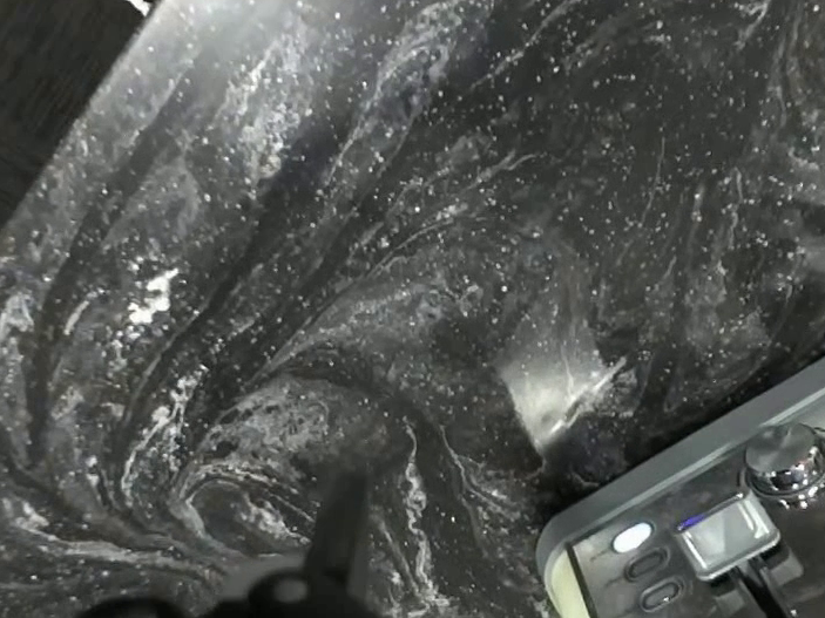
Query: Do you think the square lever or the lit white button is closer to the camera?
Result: square lever
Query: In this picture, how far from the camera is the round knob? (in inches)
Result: 12
